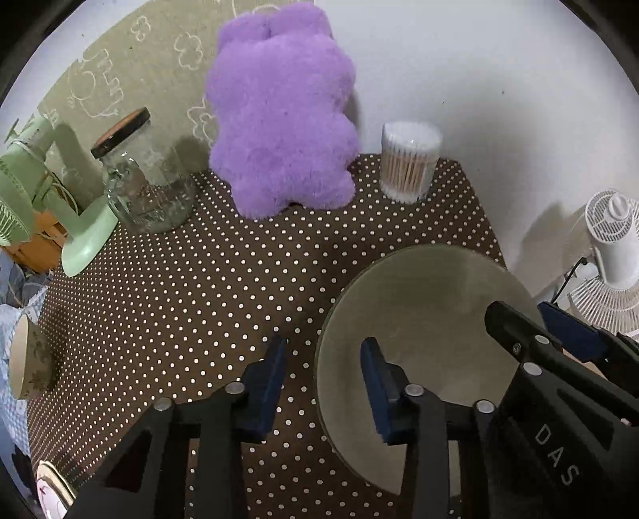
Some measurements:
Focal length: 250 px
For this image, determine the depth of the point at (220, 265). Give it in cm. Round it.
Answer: 21 cm
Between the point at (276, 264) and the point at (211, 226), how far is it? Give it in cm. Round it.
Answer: 9 cm
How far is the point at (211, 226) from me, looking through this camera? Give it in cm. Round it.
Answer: 24 cm
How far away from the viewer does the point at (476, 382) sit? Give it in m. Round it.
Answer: 0.14 m
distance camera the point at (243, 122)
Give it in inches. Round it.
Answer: 6 in
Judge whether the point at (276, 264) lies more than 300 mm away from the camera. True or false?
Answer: false
